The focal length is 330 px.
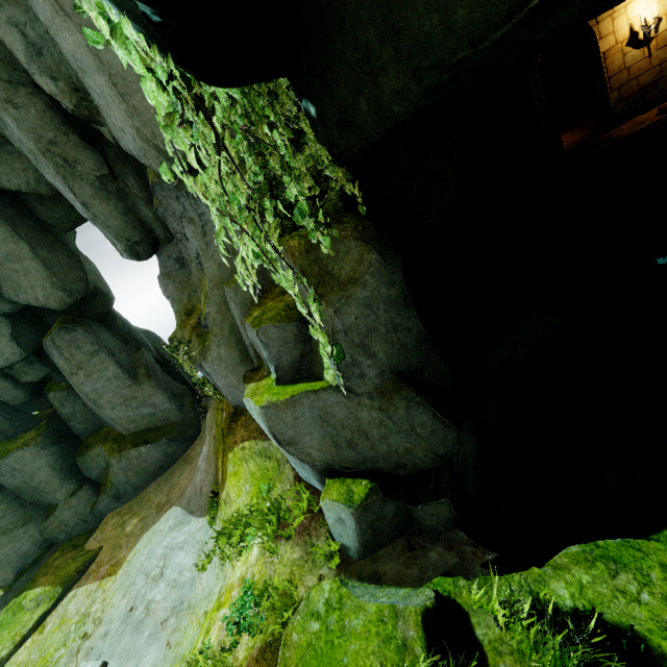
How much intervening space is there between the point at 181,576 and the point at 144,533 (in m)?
3.18

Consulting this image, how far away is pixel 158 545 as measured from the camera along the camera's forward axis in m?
9.66

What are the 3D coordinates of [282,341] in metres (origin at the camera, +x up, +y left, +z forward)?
(-0.13, 0.82, 5.43)

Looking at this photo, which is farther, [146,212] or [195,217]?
[146,212]

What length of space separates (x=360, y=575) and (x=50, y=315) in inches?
575

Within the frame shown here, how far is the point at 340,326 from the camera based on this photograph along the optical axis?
16.0ft

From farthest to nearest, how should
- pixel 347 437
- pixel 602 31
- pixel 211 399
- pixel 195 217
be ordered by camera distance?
1. pixel 211 399
2. pixel 602 31
3. pixel 195 217
4. pixel 347 437

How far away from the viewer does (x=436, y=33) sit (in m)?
1.57

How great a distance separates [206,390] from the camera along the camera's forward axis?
9477 millimetres

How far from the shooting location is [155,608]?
7.88 m

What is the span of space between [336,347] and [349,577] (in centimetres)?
392

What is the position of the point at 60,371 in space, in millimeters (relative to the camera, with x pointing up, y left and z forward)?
(-1590, 11390, 13938)

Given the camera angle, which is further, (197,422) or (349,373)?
(197,422)

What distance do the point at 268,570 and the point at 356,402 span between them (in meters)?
3.40

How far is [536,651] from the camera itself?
3074 mm

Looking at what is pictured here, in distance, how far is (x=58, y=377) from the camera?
1402 centimetres

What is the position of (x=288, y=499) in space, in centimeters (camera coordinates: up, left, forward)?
(-333, 91, 668)

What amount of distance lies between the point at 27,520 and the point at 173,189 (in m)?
13.9

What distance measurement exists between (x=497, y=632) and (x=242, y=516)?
5374 mm

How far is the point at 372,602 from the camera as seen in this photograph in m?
4.33

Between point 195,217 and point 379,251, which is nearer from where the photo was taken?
point 379,251

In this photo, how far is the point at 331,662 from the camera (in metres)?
3.99

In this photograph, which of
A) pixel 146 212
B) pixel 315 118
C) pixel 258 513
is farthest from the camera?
pixel 146 212
